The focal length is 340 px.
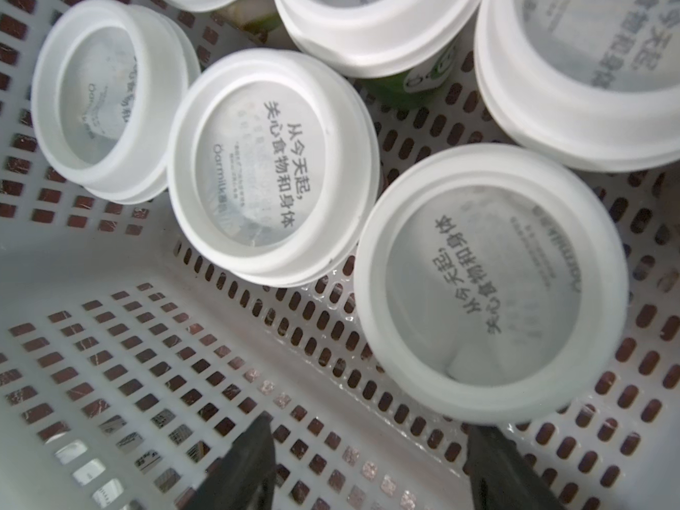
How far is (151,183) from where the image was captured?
13.3 cm

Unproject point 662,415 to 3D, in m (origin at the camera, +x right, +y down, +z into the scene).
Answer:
(0.133, 0.062, 0.133)

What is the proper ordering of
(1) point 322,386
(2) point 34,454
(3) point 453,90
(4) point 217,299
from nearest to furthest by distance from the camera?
(2) point 34,454 < (3) point 453,90 < (1) point 322,386 < (4) point 217,299

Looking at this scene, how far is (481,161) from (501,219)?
15 millimetres

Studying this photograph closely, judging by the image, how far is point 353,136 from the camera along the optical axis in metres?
0.099

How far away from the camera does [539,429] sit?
0.495 feet

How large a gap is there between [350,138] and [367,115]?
1.0cm

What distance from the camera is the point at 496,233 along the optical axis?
0.287 feet

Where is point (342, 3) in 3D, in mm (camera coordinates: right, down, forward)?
(1, -70, 100)

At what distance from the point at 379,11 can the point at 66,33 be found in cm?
12.2

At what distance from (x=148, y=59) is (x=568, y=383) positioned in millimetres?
157

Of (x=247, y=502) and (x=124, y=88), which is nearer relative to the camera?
(x=247, y=502)

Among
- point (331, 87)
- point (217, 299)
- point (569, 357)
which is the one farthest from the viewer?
point (217, 299)

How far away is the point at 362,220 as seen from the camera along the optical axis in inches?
4.14

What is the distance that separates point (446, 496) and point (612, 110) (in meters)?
0.165

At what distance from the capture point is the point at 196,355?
0.601ft

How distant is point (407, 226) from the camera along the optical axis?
0.309 ft

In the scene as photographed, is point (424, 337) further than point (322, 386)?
No

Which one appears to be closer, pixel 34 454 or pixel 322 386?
pixel 34 454

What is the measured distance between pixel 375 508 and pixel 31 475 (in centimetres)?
12.2

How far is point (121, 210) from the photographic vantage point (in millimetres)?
204

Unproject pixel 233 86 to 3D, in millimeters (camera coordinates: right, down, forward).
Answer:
(-33, -50, 111)

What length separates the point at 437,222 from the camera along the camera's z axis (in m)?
0.092
